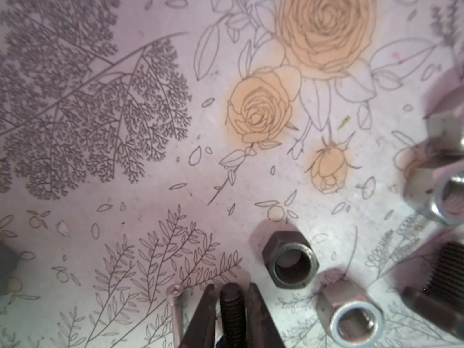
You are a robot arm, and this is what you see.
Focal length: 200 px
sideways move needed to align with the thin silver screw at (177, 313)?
Centering the tool tip on the thin silver screw at (177, 313) calls for a sideways translation of 2.8 cm left.
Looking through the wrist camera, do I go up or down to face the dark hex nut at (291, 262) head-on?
For the fingers to point right at the dark hex nut at (291, 262), the wrist-cam view says move up.
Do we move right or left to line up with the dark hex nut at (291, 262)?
With respect to the fingers, the dark hex nut at (291, 262) is located on the right.
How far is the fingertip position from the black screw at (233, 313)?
The black screw at (233, 313) is located 1.2 cm from the end effector's fingertips.
